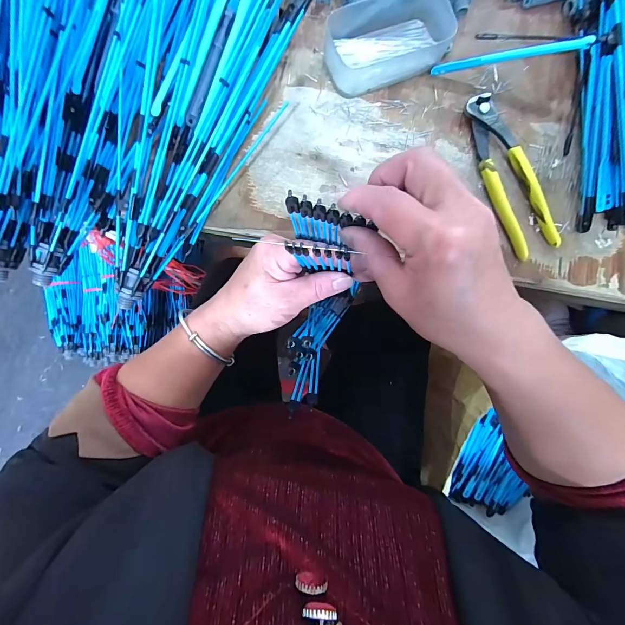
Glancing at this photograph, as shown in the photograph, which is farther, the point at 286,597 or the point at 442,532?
the point at 442,532

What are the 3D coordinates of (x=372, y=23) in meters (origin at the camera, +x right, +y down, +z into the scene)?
(0.061, -0.293, 0.335)

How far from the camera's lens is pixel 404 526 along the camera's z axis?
7.69 inches

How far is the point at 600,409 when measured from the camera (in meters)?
0.215

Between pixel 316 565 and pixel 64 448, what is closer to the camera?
pixel 316 565

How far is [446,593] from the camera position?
0.169 m

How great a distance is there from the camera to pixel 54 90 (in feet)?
0.845

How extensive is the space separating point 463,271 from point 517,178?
10.05 inches

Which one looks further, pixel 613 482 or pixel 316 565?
pixel 613 482

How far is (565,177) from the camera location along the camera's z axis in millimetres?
347

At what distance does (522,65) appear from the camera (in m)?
0.349

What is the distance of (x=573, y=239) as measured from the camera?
13.39 inches

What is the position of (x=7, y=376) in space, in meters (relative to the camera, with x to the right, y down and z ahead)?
(-0.986, 0.208, 1.072)

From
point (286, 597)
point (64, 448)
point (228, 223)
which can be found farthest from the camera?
point (228, 223)

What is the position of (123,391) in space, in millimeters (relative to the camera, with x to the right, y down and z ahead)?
(-144, 60, 251)

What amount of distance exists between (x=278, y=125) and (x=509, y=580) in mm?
389

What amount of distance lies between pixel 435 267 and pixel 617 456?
0.182 m

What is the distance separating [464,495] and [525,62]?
72.0 centimetres

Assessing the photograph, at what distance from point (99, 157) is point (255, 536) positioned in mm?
315

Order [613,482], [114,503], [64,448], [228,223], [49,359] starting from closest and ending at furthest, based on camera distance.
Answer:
[114,503], [613,482], [64,448], [228,223], [49,359]

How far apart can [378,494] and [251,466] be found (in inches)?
3.45

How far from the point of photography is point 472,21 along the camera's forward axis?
353mm

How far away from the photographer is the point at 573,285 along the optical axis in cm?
33.3
